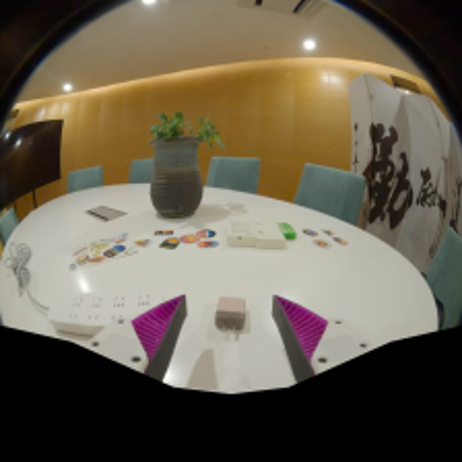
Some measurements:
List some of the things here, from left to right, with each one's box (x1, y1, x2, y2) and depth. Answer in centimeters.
- gray notebook: [87, 206, 126, 221], 65.6 cm
- teal chair: [130, 159, 155, 184], 160.7 cm
- dark ceramic vase: [151, 136, 202, 219], 55.6 cm
- green leafy plant: [151, 111, 225, 148], 47.6 cm
- colorful sticker: [196, 229, 217, 239], 51.7 cm
- teal chair: [206, 157, 260, 194], 142.3 cm
- teal chair: [293, 163, 365, 225], 102.1 cm

